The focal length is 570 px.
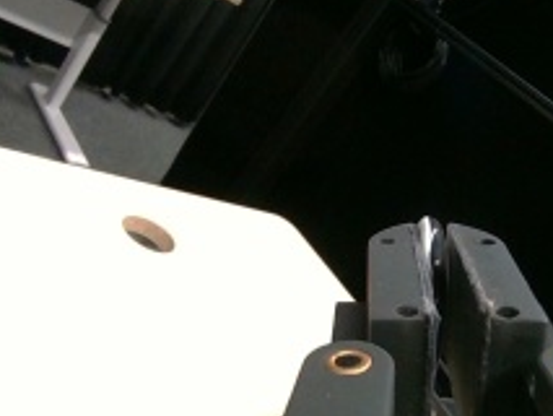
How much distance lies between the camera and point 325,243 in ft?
5.577

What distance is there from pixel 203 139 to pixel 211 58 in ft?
3.393

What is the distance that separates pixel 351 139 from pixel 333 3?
383mm

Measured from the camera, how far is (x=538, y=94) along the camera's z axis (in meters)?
1.255

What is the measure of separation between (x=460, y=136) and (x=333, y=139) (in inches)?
16.76

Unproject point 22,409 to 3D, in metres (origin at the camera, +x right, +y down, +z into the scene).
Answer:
(-0.127, 0.103, 0.310)

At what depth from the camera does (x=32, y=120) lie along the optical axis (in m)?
2.038

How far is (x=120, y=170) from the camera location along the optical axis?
209.4cm

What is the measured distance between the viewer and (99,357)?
368 mm

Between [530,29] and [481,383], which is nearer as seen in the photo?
[481,383]

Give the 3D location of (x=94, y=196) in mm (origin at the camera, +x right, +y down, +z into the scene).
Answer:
(-153, -9, 525)

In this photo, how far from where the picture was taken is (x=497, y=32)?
1.414 metres

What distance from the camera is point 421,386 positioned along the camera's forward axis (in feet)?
0.250

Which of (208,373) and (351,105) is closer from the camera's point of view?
(208,373)

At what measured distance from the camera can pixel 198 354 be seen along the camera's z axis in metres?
0.422

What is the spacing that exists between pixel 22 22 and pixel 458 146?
4.637 feet

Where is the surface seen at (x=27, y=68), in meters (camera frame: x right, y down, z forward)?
(-0.918, -0.520, 2.356)

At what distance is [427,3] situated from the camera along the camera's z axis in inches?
60.22

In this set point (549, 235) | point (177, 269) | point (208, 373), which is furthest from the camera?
point (549, 235)

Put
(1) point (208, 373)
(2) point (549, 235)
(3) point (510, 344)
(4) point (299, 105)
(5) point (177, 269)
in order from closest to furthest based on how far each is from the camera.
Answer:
(3) point (510, 344) → (1) point (208, 373) → (5) point (177, 269) → (2) point (549, 235) → (4) point (299, 105)

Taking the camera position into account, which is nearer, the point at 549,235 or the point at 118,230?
the point at 118,230

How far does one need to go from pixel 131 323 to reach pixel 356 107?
1397 millimetres

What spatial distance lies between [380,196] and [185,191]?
0.583 metres
